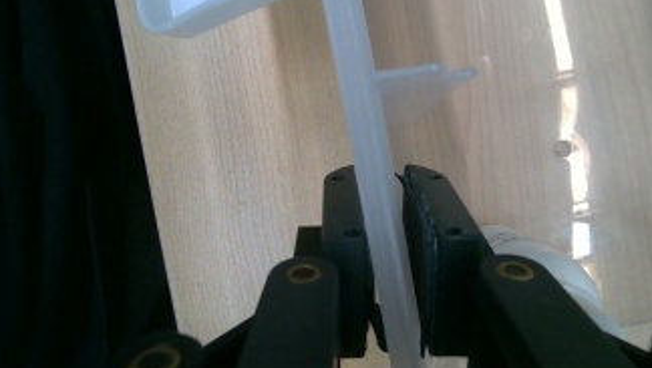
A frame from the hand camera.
<question>How far is the spot at column 532, row 153 from where the picture was taken?</question>
<answer>16.1 centimetres</answer>
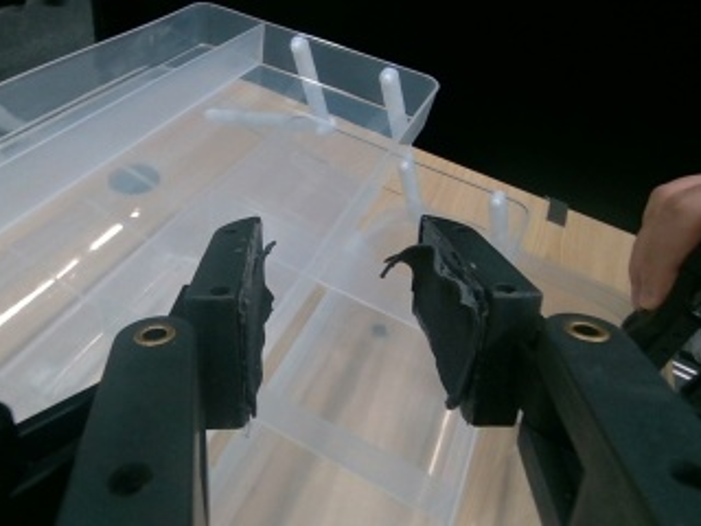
<question>How far is the spot at column 531, row 356 from where the picture was taken?</question>
<answer>8.1 centimetres</answer>
